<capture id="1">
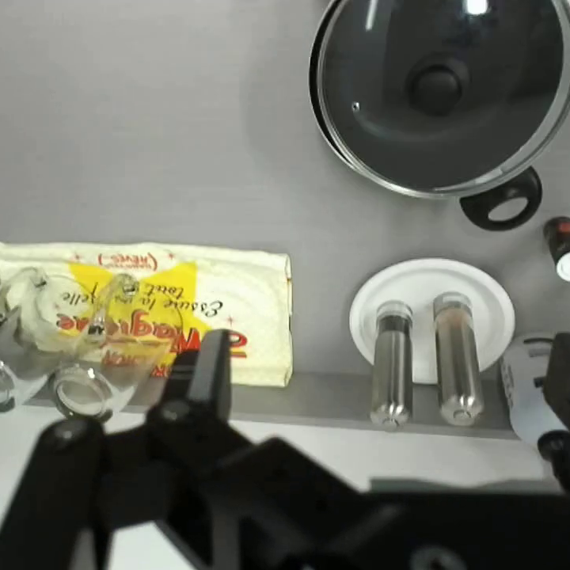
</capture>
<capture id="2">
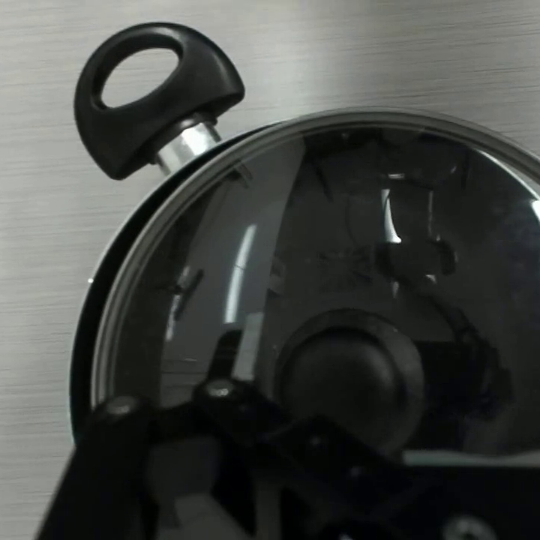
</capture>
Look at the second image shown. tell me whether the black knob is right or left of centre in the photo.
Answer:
left
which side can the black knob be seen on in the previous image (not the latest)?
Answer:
right
